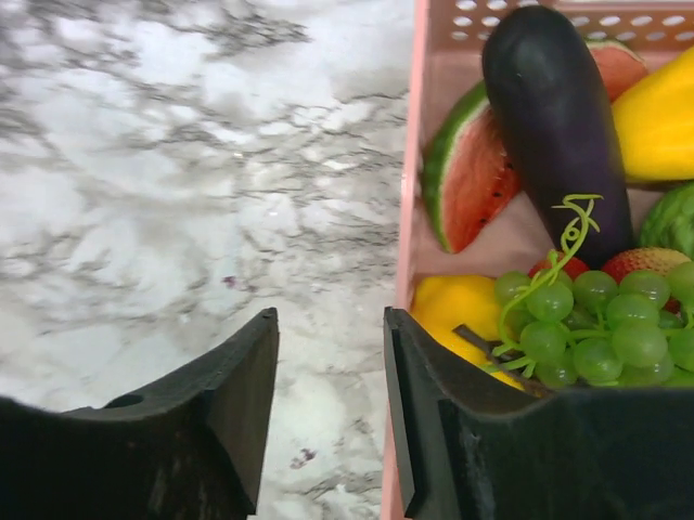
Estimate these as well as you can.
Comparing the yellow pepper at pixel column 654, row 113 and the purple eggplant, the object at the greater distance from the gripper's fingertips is the yellow pepper.
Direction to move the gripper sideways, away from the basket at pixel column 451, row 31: left.
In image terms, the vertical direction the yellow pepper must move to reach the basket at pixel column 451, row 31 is up.
